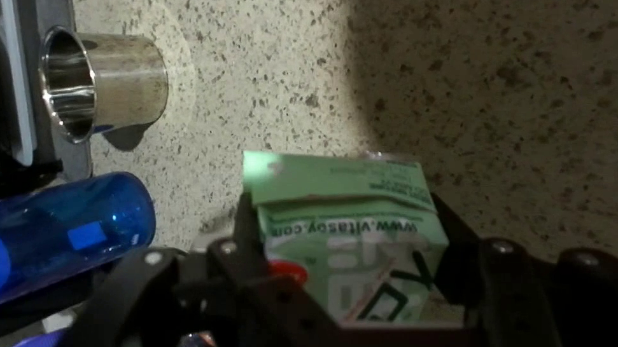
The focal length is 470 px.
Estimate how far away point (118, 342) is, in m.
0.09
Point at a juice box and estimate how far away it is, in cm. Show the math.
Pixel: (345, 239)
Edges: (259, 234), (448, 246)
Size in pixels = √((448 − 259)² + (246 − 234)²) = 189 px
True size ≈ 5.6 cm
Depth = focal length × true size ÷ size in pixels = 470 × 5.6 ÷ 189 = 13.9 cm
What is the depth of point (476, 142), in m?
0.25
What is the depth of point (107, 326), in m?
0.09
